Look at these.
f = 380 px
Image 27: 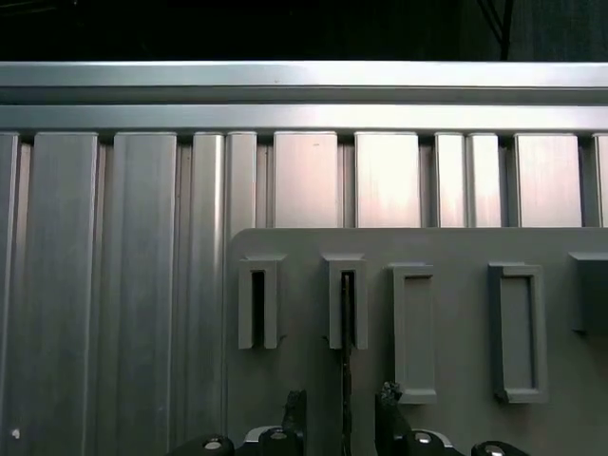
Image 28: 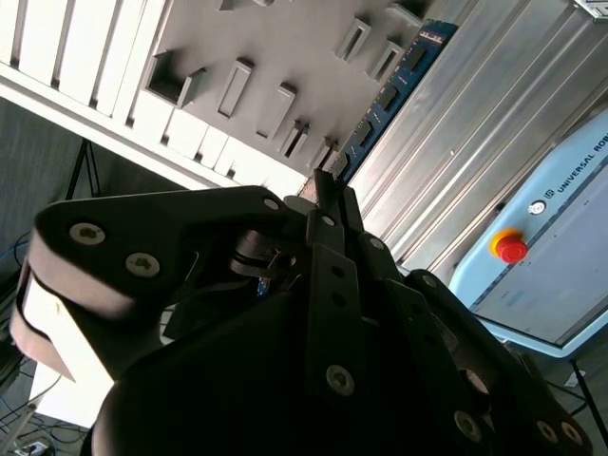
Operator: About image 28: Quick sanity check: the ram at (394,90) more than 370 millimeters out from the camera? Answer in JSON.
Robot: {"estimate": false}
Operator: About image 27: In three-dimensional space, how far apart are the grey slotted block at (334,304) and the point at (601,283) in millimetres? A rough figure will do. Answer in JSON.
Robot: {"estimate_mm": 116}
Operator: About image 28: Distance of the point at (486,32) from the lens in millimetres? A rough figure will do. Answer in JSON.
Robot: {"estimate_mm": 344}
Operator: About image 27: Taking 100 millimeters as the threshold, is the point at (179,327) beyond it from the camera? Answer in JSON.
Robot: {"estimate": true}
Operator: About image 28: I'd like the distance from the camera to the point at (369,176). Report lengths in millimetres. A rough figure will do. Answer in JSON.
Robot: {"estimate_mm": 422}
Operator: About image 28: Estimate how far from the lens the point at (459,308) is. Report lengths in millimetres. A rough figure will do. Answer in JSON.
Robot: {"estimate_mm": 118}
